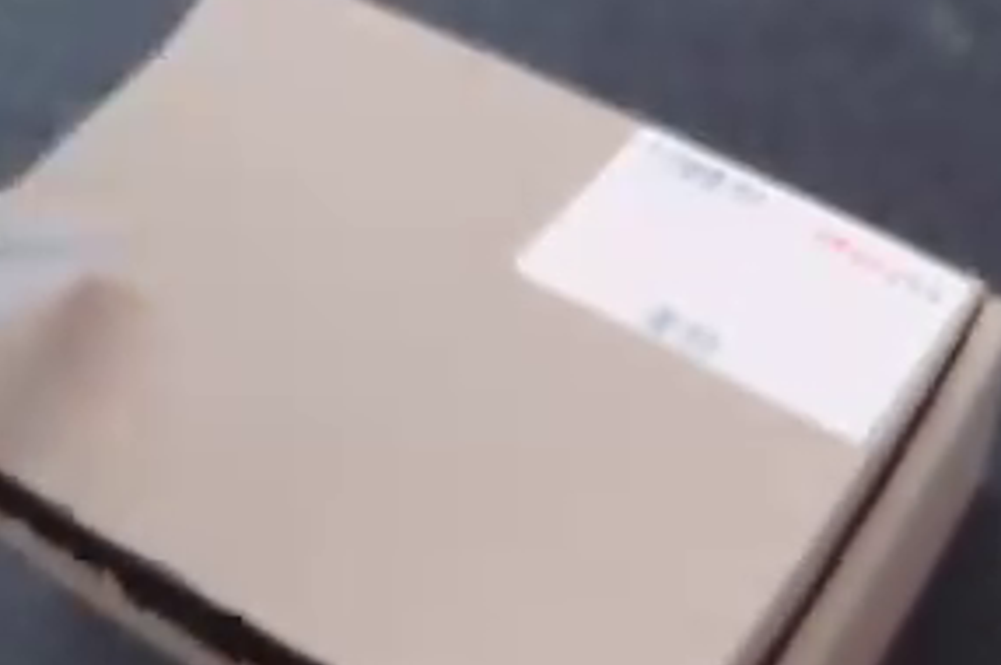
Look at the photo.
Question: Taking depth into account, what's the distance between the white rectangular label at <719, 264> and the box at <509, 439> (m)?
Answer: 0.049 meters

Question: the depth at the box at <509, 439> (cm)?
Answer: 32.9 centimeters

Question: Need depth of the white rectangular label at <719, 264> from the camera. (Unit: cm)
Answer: 33.9 centimeters

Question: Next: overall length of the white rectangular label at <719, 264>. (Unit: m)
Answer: 0.072 meters

